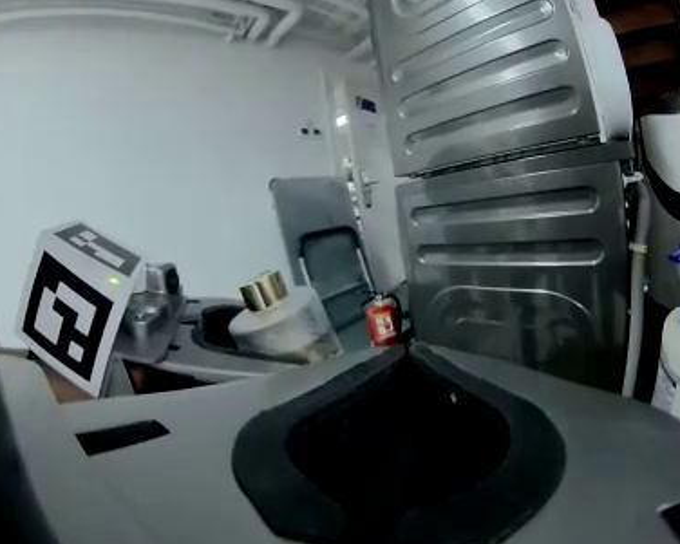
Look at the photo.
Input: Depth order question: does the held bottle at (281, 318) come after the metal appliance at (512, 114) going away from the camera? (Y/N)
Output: N
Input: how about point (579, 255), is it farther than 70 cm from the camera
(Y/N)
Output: N
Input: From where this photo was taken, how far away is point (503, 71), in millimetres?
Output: It's 346 mm away.
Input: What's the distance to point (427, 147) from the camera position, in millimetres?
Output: I'd say 531 mm.
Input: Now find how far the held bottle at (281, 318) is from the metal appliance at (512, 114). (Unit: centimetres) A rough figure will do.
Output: roughly 50 cm
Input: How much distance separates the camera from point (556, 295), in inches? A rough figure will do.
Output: It's about 16 in away.
